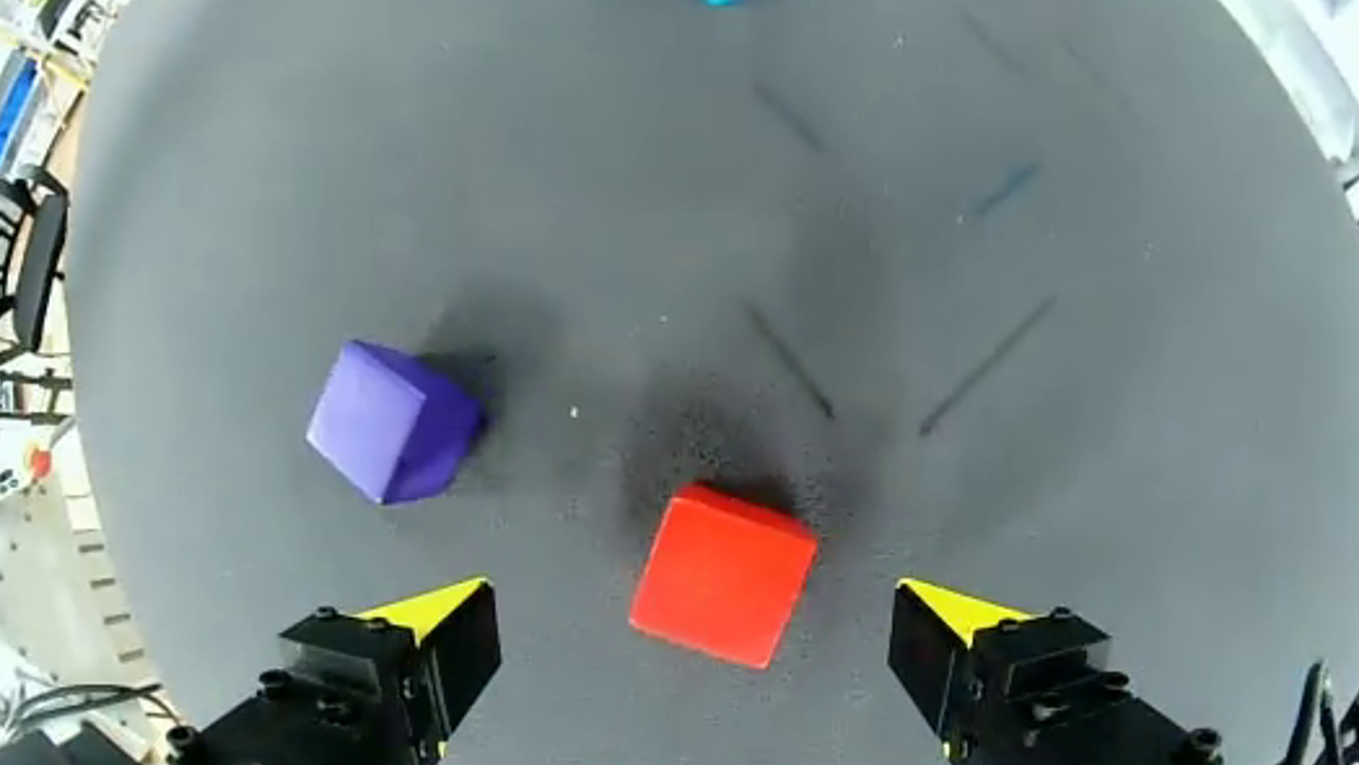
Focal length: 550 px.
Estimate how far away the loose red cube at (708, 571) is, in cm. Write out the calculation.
True size ≈ 3.0 cm
Edges: (651, 552), (798, 601)
Apparent size = √((798 − 651)² + (601 − 552)²) = 155 px
Depth = focal length × true size ÷ apparent size = 550 × 3.0 ÷ 155 = 10.6 cm
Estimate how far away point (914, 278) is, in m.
0.134
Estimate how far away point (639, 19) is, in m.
0.145
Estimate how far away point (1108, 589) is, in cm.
12.4
